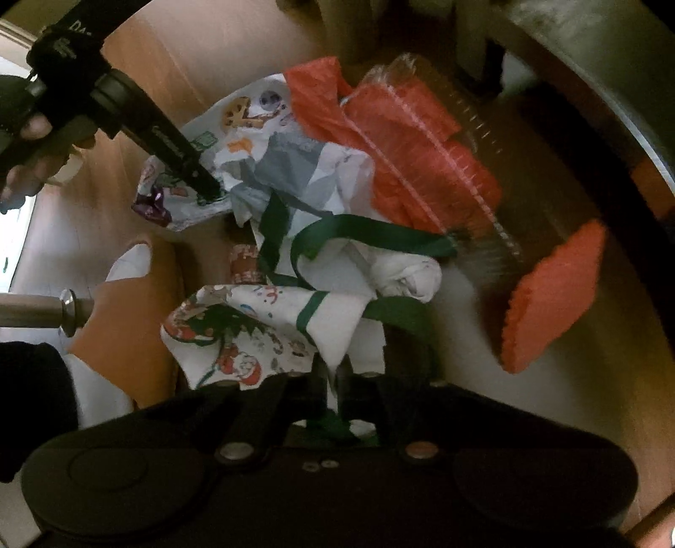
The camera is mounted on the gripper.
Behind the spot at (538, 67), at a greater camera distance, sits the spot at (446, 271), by 110 mm.
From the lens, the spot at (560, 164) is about 219 mm away.
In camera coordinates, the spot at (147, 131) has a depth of 153 mm.
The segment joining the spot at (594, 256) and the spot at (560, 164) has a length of 135 mm.
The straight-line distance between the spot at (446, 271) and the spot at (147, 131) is 241 mm.
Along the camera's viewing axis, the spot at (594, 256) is 140 mm out.
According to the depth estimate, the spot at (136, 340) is 230 mm from the camera.
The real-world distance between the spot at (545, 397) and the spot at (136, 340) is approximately 358 mm.
